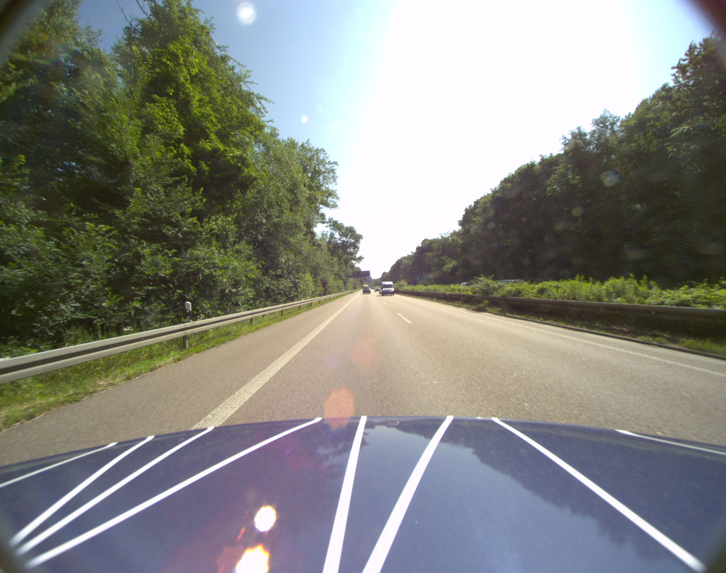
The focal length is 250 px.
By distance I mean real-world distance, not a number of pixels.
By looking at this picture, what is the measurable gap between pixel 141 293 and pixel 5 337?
2.82 m

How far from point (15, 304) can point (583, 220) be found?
149ft

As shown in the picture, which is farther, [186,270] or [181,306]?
[181,306]

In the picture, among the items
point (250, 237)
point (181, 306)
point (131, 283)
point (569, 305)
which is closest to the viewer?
point (131, 283)

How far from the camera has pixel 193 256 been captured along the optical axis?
30.9ft

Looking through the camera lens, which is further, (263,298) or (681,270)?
(681,270)

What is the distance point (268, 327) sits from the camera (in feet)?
36.5

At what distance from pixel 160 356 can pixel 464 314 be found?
1285 centimetres

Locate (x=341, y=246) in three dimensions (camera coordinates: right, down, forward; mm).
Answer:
(-6726, -12813, 76196)

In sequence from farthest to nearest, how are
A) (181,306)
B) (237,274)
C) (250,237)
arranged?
(250,237) > (237,274) > (181,306)

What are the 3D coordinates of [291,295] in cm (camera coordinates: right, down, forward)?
(-638, 53, 2246)

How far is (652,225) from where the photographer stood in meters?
22.1

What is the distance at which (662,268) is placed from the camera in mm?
20225

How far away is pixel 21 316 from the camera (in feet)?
15.0

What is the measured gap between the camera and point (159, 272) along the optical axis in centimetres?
800

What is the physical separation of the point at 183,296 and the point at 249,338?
265 centimetres

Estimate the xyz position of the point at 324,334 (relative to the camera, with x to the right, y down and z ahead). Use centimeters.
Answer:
(-147, 165, 931)

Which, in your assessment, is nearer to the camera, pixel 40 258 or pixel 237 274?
pixel 40 258

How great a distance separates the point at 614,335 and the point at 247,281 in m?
13.4

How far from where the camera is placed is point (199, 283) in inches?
377

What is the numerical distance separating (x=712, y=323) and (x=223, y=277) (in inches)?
510

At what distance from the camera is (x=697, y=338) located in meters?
5.70

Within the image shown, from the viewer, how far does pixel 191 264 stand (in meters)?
8.57
